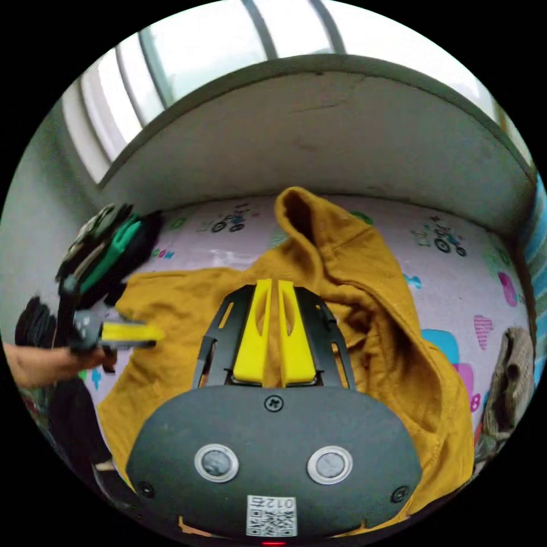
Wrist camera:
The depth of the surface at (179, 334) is 9.1 in.
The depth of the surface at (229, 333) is 2.9 in.
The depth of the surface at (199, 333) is 8.9 in.
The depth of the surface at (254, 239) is 13.2 in.
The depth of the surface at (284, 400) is 1.7 in.
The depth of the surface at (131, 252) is 14.5 in.
